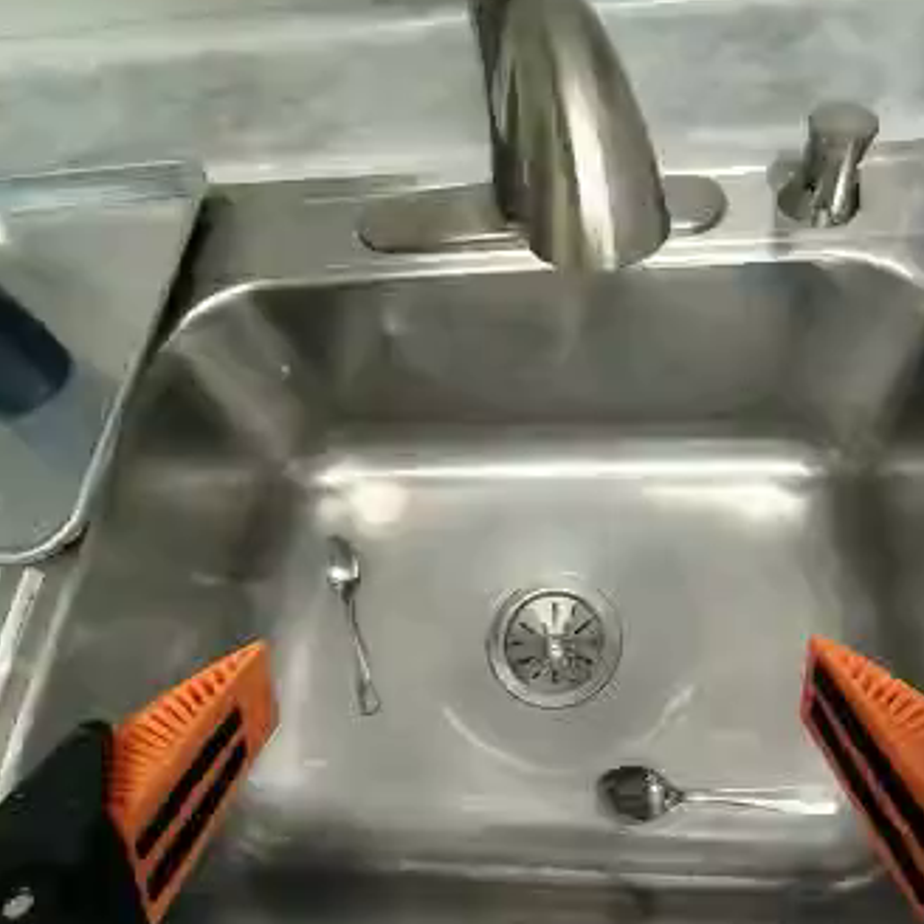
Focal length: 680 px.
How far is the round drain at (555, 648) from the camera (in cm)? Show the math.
Actual span ≈ 10.7 cm
Edge pixels: (492, 639), (617, 657)
Span in the image = sqrt((617 - 492)^2 + (657 - 639)^2) = 126 px
Distance = focal length * actual span / span in the image = 680 * 10.7 / 126 = 57.7 cm
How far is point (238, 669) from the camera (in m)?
0.16
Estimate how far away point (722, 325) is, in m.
0.50
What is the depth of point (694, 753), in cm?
51.5
